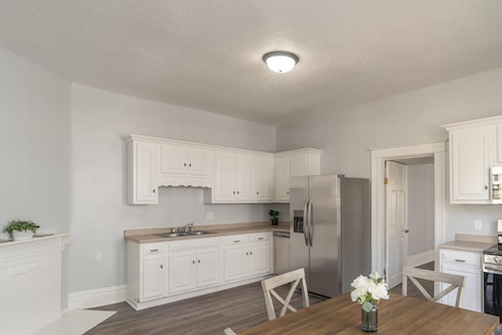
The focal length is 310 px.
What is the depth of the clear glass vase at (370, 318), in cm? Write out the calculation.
Edges: (369, 301), (369, 332)
Actual size ≈ 16.3 cm
Size in pixels = 332 − 301 = 31 px
Depth = focal length × actual size ÷ size in pixels = 310 × 16.3 ÷ 31 = 163.0 cm
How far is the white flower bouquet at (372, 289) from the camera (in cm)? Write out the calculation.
Edges: (350, 292), (388, 292)
Actual size ≈ 20.1 cm
Size in pixels = 388 − 350 = 38 px
Depth = focal length × actual size ÷ size in pixels = 310 × 20.1 ÷ 38 = 164.0 cm
